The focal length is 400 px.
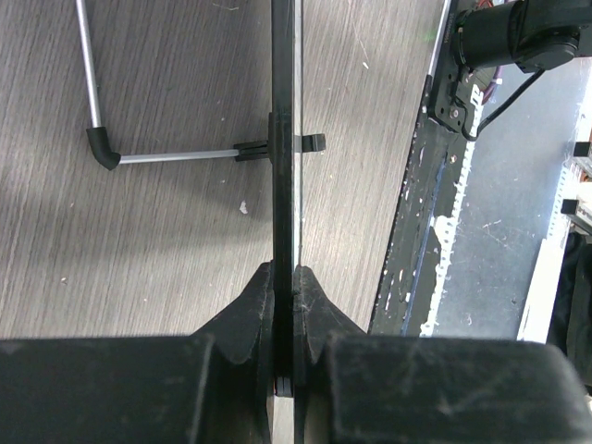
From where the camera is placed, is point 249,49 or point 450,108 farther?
point 450,108

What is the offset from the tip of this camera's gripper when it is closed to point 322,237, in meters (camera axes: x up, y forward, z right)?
(0.005, 0.220, 0.029)

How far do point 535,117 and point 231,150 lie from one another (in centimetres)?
57.0

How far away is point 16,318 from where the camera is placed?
220mm

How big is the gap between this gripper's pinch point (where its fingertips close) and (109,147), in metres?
0.148

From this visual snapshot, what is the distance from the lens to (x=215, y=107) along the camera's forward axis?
0.924ft

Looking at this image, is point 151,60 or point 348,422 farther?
point 151,60

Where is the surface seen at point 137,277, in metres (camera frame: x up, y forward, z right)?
(-0.036, 0.262, -0.105)

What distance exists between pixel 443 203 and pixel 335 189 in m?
0.190

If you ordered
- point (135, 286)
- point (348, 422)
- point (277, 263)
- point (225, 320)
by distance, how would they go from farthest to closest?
point (135, 286), point (277, 263), point (225, 320), point (348, 422)

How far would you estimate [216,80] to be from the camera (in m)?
0.280

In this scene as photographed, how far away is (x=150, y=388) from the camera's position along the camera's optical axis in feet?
0.102

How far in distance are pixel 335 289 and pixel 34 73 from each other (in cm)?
29.2

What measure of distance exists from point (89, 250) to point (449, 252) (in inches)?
16.86

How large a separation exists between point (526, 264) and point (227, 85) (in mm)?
640

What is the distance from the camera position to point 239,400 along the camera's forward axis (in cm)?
5.1

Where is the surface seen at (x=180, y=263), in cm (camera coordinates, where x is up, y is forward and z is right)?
(-2.9, 28.1, -8.1)

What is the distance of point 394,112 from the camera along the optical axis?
0.413 meters

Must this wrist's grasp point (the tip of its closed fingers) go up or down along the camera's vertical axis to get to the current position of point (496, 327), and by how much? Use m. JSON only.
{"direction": "down", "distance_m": 0.154}

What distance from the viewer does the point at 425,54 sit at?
43.5cm

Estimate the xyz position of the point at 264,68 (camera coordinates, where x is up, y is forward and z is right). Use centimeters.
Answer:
(11.6, 30.4, -2.4)

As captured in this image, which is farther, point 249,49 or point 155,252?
point 249,49

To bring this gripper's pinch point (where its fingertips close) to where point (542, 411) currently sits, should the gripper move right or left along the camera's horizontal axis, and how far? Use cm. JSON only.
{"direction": "right", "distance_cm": 2.4}

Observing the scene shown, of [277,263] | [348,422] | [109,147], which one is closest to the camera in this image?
[348,422]

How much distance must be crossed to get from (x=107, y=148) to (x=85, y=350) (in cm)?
22.5

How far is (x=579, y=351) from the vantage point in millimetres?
1052

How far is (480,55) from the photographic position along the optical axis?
1.447 ft
